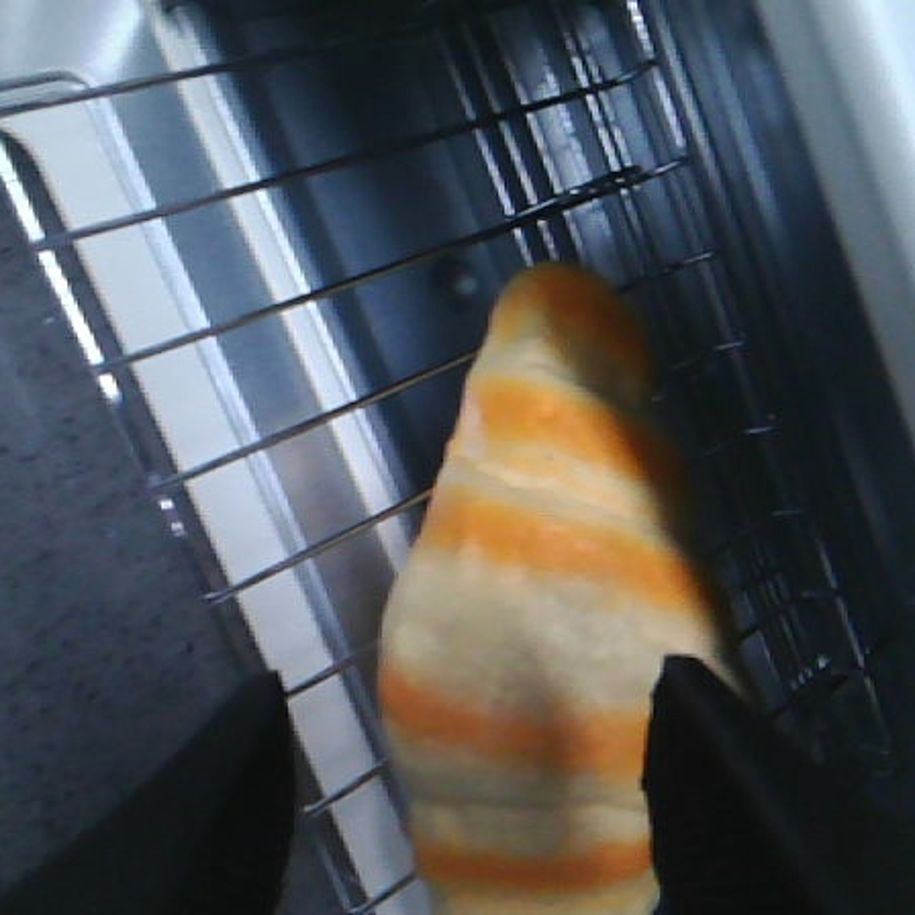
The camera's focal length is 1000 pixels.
> Report the distance the bread near (x=546, y=591) lies ahead of the fingertips along the gripper's heading. Use mm.
62 millimetres
> Does the bread near (x=546, y=591) lie left or right of the jaws?
Right
